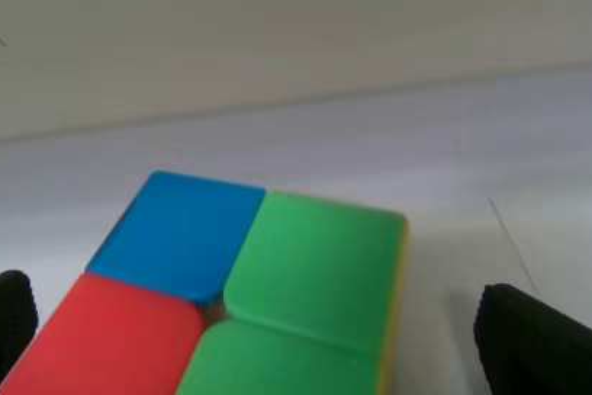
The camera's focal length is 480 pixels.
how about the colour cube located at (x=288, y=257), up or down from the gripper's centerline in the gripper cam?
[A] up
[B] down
A
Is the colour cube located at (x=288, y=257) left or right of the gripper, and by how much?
Right by 5 millimeters
